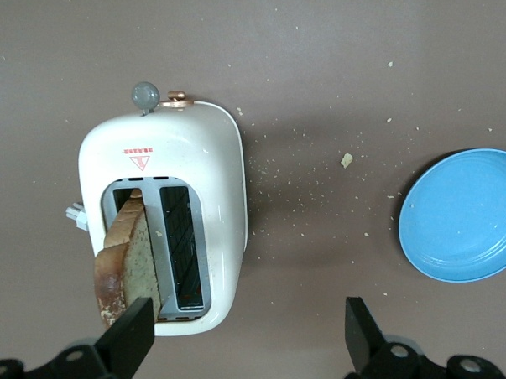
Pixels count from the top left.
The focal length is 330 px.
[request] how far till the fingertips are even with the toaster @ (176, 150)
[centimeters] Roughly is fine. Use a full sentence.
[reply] The toaster @ (176, 150) lies ahead of the gripper tips, along the gripper axis, by 11 cm.
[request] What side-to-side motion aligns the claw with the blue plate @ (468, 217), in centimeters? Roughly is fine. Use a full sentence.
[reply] The sideways correction needed to align the end effector with the blue plate @ (468, 217) is 29 cm right.
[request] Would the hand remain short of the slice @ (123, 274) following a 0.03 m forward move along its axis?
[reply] yes
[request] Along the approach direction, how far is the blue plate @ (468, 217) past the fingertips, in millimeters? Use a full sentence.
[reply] The blue plate @ (468, 217) lies ahead of the gripper tips, along the gripper axis, by 295 mm.
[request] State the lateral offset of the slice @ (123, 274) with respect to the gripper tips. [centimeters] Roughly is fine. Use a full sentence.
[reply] In the left-right direction, the slice @ (123, 274) is displaced from the claw by 10 cm left.
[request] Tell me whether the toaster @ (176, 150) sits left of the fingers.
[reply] yes
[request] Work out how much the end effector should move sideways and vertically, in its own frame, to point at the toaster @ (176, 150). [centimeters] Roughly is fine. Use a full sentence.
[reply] To line the gripper up with the toaster @ (176, 150) in its own frame, it should move 7 cm left and 8 cm up.
